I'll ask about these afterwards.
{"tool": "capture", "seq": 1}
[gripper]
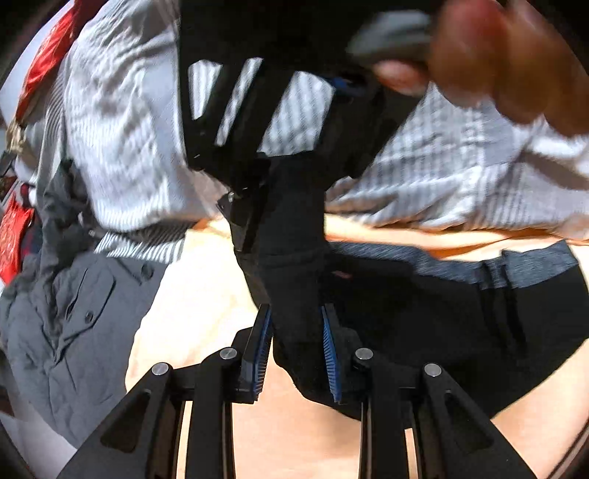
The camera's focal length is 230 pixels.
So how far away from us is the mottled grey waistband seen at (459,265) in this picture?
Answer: 234 mm
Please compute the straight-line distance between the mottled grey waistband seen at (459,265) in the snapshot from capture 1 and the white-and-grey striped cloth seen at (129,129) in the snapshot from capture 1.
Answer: 509 mm
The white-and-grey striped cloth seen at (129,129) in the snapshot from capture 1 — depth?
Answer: 243 mm
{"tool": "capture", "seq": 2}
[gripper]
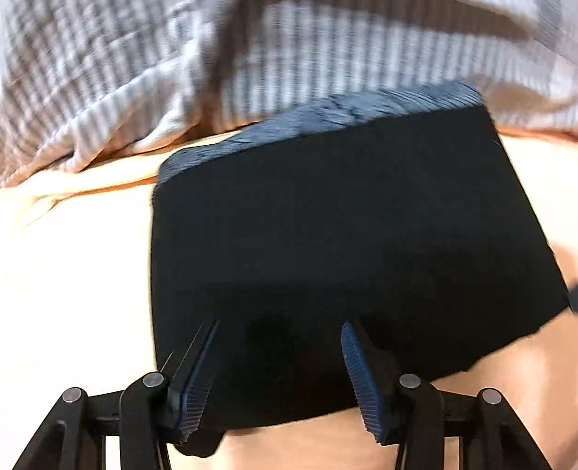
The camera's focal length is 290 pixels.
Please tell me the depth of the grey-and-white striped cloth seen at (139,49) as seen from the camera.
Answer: 173 mm
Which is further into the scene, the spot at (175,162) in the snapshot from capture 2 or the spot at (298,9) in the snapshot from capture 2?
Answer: the spot at (175,162) in the snapshot from capture 2
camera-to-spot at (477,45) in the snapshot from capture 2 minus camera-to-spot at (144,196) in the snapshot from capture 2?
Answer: -87 mm
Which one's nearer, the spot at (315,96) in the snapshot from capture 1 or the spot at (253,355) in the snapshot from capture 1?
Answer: the spot at (253,355) in the snapshot from capture 1
